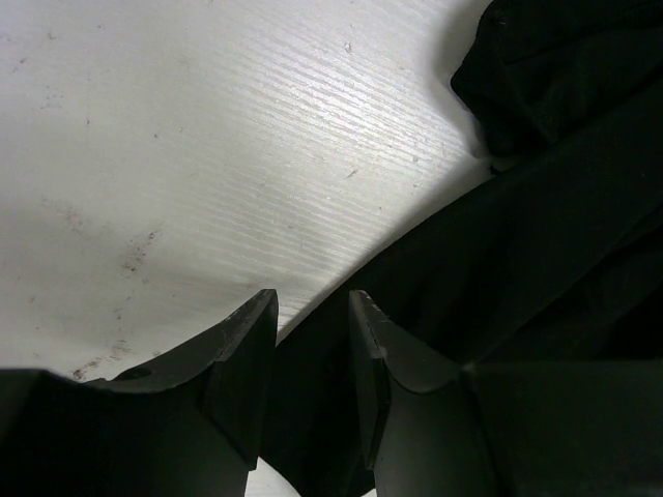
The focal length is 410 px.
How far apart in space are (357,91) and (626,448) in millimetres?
143

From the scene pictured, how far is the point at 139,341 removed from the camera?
0.147 m

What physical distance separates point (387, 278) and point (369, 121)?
64 millimetres

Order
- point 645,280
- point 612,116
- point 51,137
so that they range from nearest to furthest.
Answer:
point 51,137
point 612,116
point 645,280

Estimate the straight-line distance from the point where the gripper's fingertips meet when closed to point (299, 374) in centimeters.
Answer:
4.1

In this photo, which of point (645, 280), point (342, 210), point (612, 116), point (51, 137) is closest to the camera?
point (51, 137)

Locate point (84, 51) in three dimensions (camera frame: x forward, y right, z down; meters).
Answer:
(0.119, -0.072, -0.061)

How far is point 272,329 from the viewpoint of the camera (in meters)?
0.146

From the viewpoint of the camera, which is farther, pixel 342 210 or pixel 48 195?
pixel 342 210

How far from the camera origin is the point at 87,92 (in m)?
0.122

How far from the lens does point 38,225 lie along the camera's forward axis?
0.416ft

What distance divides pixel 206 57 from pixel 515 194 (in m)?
0.136

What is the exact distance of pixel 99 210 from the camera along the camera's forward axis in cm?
13.2

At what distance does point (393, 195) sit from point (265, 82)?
6.6cm

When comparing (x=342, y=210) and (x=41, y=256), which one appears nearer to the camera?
(x=41, y=256)

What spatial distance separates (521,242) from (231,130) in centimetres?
13.3

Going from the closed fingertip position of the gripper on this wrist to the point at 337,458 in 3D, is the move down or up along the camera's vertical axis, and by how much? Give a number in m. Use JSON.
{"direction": "down", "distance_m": 0.076}

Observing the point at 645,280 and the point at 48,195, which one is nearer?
the point at 48,195

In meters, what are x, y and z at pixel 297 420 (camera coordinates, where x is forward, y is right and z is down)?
(0.177, -0.011, 0.073)

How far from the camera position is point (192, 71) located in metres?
0.130

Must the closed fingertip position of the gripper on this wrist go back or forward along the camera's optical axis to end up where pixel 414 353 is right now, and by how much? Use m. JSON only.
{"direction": "back", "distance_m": 0.065}

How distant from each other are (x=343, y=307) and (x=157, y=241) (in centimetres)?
7.7

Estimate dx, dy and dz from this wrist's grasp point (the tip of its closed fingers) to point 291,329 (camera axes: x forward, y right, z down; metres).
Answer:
(0.018, -0.009, 0.015)

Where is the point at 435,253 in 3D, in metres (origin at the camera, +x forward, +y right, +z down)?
(0.175, 0.049, 0.000)

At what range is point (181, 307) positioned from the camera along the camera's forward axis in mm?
149

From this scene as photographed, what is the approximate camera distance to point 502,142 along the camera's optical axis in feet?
0.564

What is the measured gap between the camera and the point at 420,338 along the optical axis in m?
0.180
